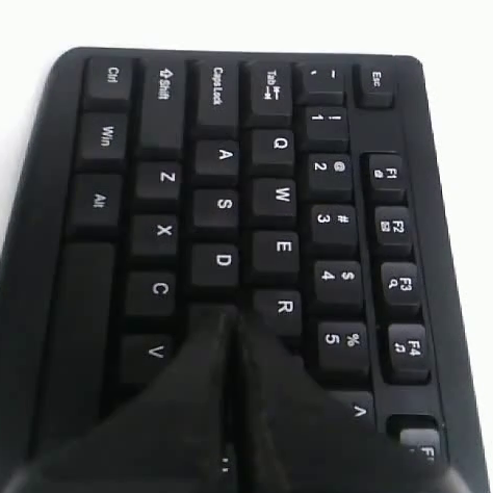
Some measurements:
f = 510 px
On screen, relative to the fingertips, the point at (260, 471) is lower.
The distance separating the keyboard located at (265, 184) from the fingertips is 7 cm.
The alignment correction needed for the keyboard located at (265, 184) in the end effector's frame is 1 cm to the right and 3 cm up.
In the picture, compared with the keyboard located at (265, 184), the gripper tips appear lower.
